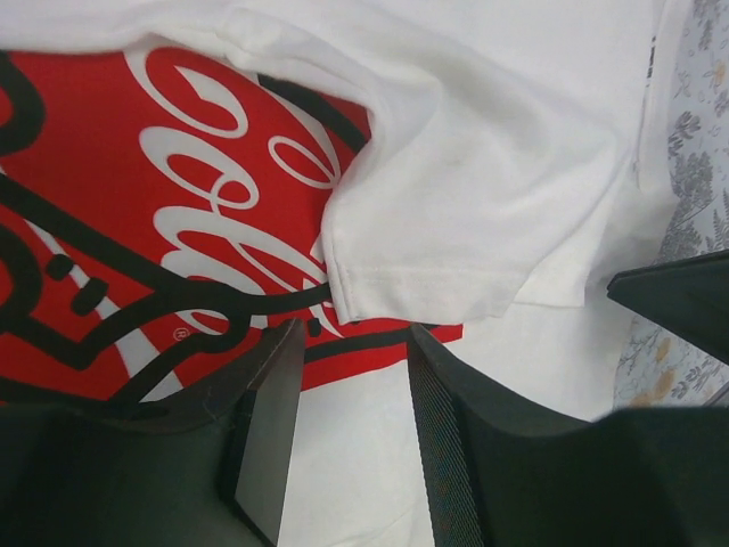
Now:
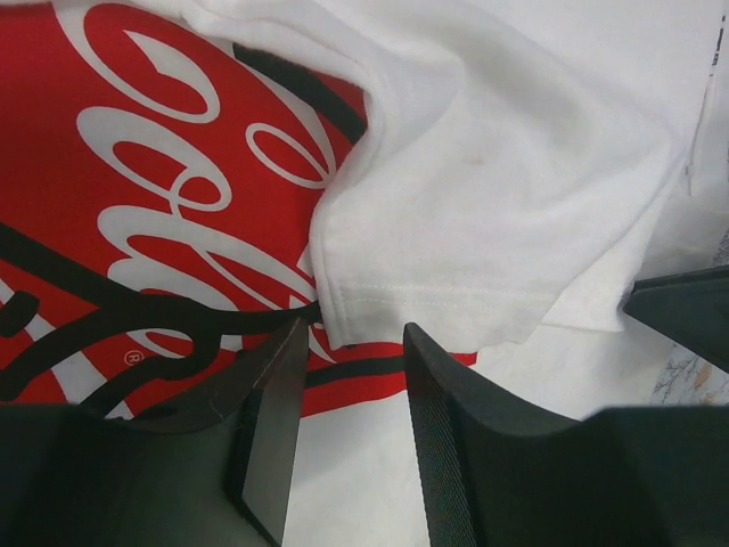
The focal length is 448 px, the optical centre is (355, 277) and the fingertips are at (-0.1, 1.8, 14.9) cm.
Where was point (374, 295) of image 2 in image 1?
[375, 277]
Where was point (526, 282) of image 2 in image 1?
[501, 263]
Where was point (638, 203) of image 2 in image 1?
[593, 195]
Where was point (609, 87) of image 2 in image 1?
[562, 99]
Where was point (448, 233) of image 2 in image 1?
[433, 223]
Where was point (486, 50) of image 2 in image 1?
[459, 74]
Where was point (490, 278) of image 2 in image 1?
[470, 260]
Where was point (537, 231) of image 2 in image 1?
[507, 221]
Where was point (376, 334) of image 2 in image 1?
[378, 311]
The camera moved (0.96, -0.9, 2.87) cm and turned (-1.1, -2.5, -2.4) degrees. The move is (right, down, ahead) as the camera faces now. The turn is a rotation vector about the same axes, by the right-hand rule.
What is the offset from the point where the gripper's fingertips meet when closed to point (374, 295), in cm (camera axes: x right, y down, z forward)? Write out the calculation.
Match in image 1: (375, 277)
Lens distortion: small
Without the rotation = (375, 277) rotated by (1.1, 2.5, 2.4) degrees = (395, 270)
Parallax in y = 270 − 295 = -25 px
Pixels from centre = 270 − 277 = -7 px
Depth = (focal length × move down − pixels from centre × move ahead) / parallax = (448 × (-0.9) − (-7) × 2.87) / (-25) = (-403.2 − (-20.09)) / (-25) = -383.11 / (-25) = 15.3 cm
Right of the camera = (x − centre x) × depth / focal length = (374 − 355) × 15.3 / 448 = 0.6 cm
Down from the camera = (y − centre y) × depth / focal length = (295 − 277) × 15.3 / 448 = 0.6 cm
Offset = (right, down, depth) − fingertips = (0.6, 0.6, 15.3) − (-0.1, 1.8, 14.9) = (0.7, -1.2, 0.4) cm
If I closed now, would that point be between the fingertips? maybe
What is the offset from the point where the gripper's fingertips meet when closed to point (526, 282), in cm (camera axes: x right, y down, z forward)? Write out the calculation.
Match in image 1: (501, 263)
Lens distortion: small
Without the rotation = (501, 263) rotated by (1.1, 2.5, 2.4) degrees = (524, 261)
Parallax in y = 261 − 282 = -21 px
Pixels from centre = 261 − 277 = -16 px
Depth = (focal length × move down − pixels from centre × move ahead) / parallax = (448 × (-0.9) − (-16) × 2.87) / (-21) = (-403.2 − (-45.92)) / (-21) = -357.28 / (-21) = 17.0 cm
Right of the camera = (x − centre x) × depth / focal length = (526 − 355) × 17.0 / 448 = 6.5 cm
Down from the camera = (y − centre y) × depth / focal length = (282 − 277) × 17.0 / 448 = 0.2 cm
Offset = (right, down, depth) − fingertips = (6.5, 0.2, 17.0) − (-0.1, 1.8, 14.9) = (6.6, -1.6, 2.1) cm
If I closed now, would that point be between the fingertips? no
